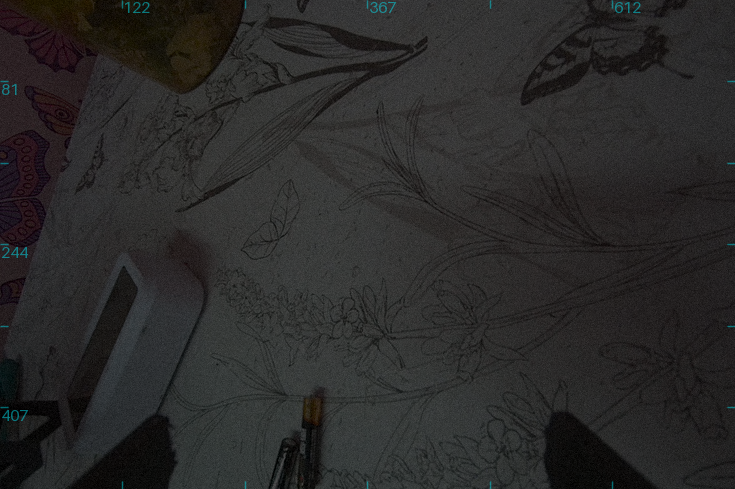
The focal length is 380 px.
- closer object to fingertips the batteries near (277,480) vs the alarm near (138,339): The batteries
